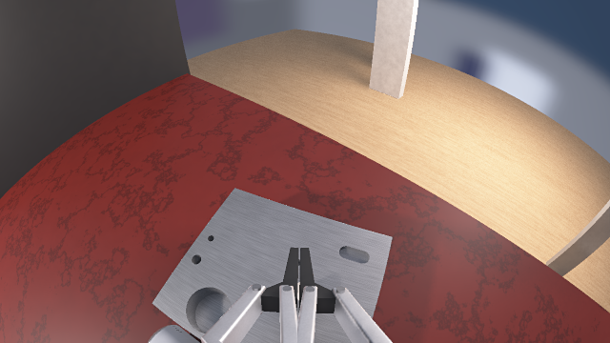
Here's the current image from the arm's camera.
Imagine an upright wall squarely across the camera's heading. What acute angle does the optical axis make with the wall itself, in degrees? 46
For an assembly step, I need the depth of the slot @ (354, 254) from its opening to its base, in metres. 0.006
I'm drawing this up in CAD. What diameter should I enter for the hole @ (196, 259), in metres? 0.010
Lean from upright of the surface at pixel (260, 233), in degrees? 90
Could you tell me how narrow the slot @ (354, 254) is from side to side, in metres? 0.013
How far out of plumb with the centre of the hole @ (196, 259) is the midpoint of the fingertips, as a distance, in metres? 0.101
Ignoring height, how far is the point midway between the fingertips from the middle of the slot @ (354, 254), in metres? 0.052
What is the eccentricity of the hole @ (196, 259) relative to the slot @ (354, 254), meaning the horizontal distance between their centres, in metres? 0.149
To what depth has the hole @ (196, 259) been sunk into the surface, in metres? 0.011
